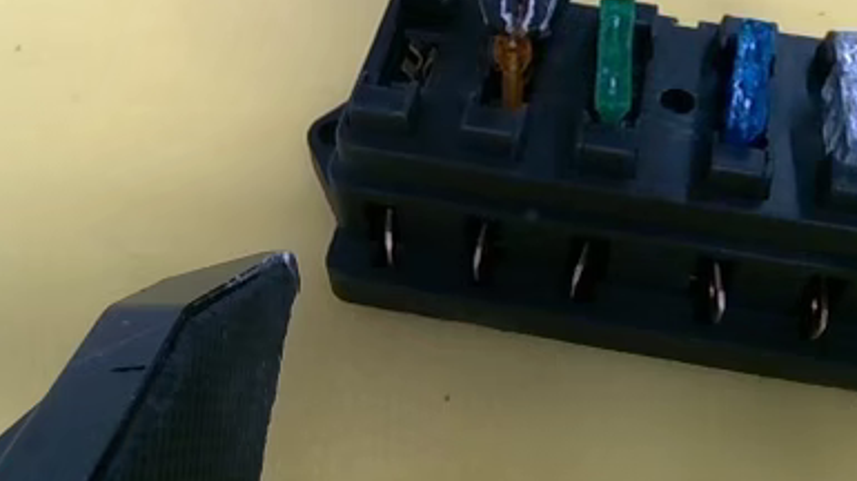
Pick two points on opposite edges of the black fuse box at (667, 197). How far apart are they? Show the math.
Actual size ≈ 4.8 cm
Edge pixels: (641, 353), (697, 26)
Size in the image = sqrt((697 - 641)^2 + (353 - 26)^2) = 332 px
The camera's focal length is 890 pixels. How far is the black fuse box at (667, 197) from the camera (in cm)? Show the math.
Distance = focal length * actual size / size in the image = 890 * 4.8 / 332 = 12.9 cm
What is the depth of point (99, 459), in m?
0.060
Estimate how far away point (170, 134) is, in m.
0.151
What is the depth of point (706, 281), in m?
0.123
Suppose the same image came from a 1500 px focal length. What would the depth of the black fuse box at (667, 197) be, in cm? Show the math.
Distance = focal length * actual size / size in the image = 1500 * 4.8 / 332 = 21.7 cm
